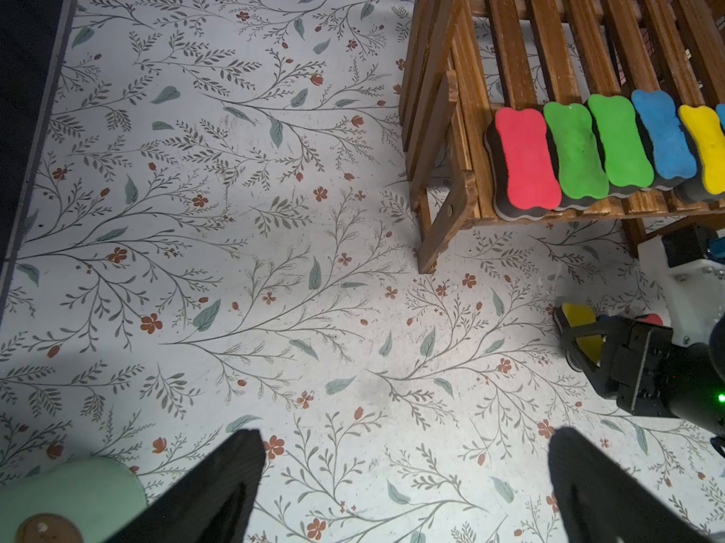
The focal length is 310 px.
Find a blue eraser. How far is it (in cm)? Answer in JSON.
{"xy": [653, 104], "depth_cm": 22.6}
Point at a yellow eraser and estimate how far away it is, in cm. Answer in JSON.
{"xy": [720, 172], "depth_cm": 22.1}
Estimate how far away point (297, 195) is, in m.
0.35
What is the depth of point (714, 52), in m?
0.28
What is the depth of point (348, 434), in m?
0.30
